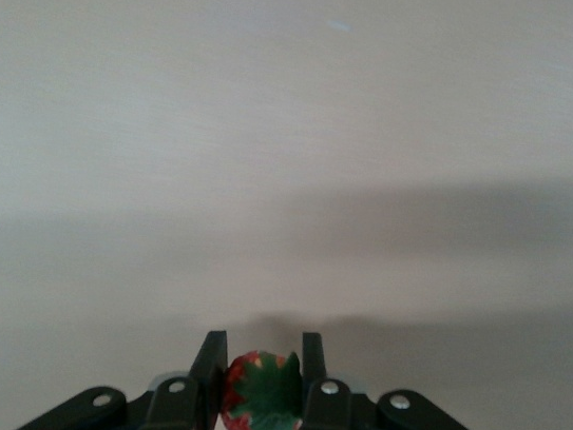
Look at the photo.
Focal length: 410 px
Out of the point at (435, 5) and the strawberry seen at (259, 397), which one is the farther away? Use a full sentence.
Of the point at (435, 5) and the strawberry seen at (259, 397), the more remote from the camera is the point at (435, 5).
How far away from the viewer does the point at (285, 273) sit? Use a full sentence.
The camera sees the point at (285, 273) at a depth of 18.4 centimetres.
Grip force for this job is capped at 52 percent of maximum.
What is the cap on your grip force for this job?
My grip force is capped at 52 percent of maximum.
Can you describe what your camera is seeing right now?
I see a red strawberry-like object with a green leafy top held between two black gripper fingers, in front of a plain, pale surface with soft shadows.
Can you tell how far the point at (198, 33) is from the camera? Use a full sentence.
The point at (198, 33) appears at a camera distance of 17.6 centimetres.
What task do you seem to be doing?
Picking up or moving a strawberry
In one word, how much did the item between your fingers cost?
Unknown
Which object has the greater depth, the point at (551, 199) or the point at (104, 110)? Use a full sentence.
Of the pair the point at (551, 199) and the point at (104, 110), the one farther out is the point at (104, 110).
